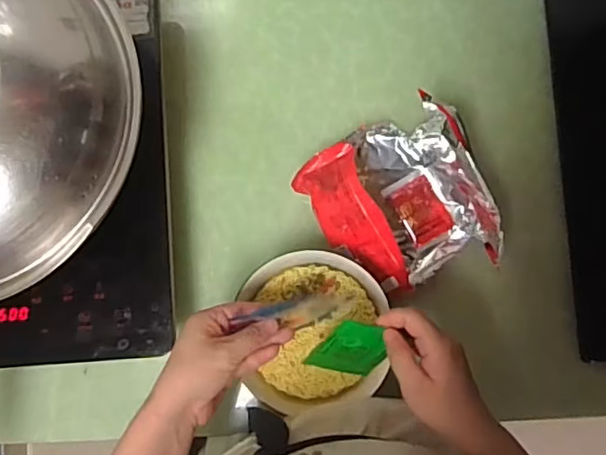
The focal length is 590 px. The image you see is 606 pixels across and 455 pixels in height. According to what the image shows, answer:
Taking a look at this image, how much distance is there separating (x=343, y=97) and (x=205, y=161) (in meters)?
0.17

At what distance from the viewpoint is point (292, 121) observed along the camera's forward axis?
2.102 ft

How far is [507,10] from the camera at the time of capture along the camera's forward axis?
24.93 inches

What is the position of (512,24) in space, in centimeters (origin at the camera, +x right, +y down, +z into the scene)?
(22.6, -21.9, 63.1)

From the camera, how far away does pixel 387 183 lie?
625 millimetres

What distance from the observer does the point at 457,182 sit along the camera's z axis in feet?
2.01

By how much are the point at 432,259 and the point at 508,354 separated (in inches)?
5.20

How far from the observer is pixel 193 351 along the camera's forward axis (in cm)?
46.1

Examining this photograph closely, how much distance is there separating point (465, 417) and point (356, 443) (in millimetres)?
87

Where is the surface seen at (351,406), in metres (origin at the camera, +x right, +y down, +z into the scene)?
(0.043, 0.159, 0.522)

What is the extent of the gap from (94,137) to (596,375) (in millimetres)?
540

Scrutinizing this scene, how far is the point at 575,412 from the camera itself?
604mm

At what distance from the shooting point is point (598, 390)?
59.8 cm

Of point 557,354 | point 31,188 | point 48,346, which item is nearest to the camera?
point 31,188

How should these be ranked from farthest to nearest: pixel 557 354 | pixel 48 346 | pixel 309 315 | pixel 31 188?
pixel 557 354 → pixel 48 346 → pixel 309 315 → pixel 31 188

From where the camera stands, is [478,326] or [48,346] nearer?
[48,346]

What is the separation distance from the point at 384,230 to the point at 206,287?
201 millimetres

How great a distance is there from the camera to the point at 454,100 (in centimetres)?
63.4

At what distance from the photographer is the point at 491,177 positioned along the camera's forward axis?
0.63 m

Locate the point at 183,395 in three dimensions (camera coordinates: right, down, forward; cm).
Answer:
(-9.2, 12.9, 45.0)

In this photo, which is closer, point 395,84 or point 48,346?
point 48,346

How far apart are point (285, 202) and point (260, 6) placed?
22.2 centimetres

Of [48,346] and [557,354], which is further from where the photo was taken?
[557,354]
